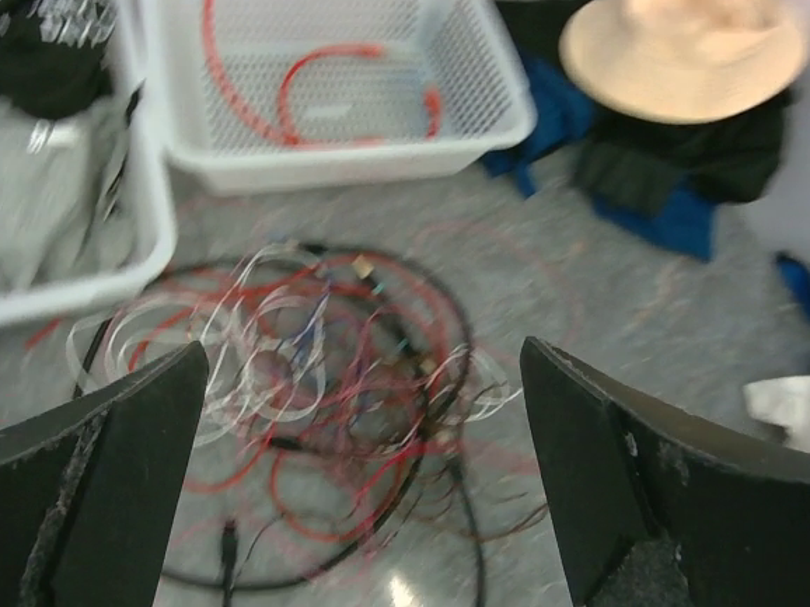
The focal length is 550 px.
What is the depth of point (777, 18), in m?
0.583
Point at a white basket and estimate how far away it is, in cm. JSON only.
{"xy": [285, 4], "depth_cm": 60.5}
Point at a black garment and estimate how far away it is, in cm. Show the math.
Location: (634, 161)
Edge pixels: (576, 169), (783, 146)
Apparent size = √((783 - 576)² + (169 - 146)²) = 208 px
Actual size ≈ 22.6 cm
Depth = focal length · actual size / apparent size = 550 · 22.6 / 208 = 59.8 cm
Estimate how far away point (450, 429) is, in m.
0.499
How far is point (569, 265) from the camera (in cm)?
61.1
